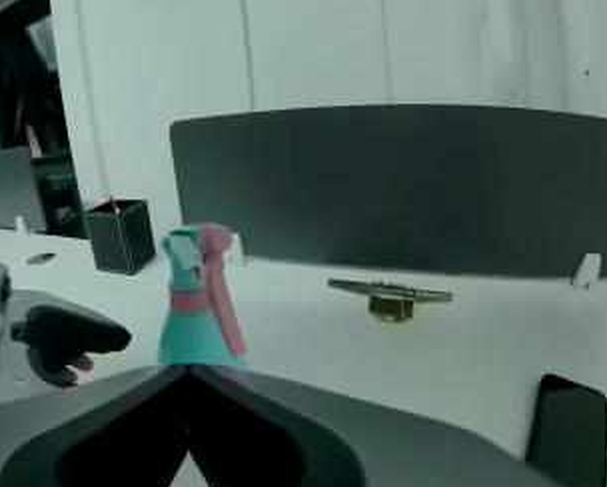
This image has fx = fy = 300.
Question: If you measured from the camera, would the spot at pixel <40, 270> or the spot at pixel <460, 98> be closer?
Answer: The spot at pixel <40, 270>

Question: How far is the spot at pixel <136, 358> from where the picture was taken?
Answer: Roughly 30.3 cm

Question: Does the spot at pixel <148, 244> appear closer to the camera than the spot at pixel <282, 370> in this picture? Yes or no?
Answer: No

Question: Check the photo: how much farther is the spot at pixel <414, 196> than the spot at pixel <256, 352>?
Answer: Roughly 9.8 cm

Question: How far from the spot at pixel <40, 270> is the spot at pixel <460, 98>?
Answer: Roughly 92.8 cm

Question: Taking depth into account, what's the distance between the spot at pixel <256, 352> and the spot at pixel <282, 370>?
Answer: Roughly 3.8 cm

